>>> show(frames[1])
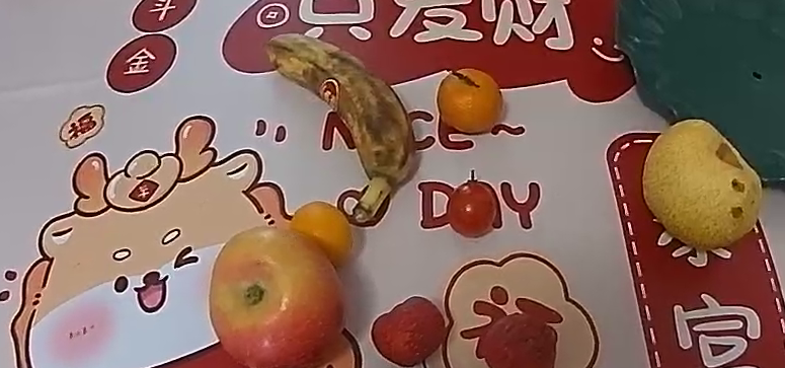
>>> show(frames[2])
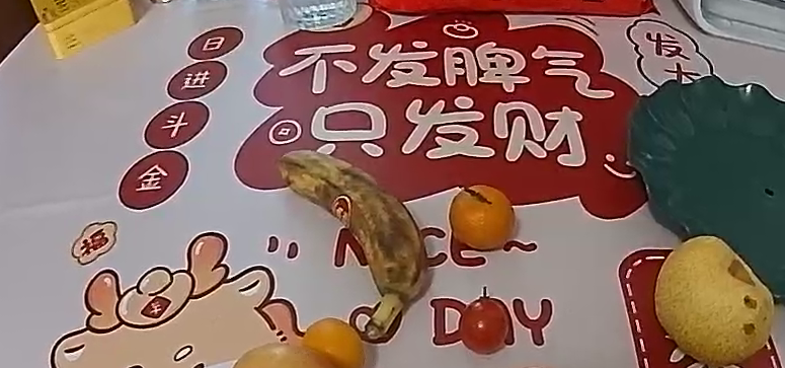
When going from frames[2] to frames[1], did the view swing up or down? down
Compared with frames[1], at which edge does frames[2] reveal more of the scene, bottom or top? top
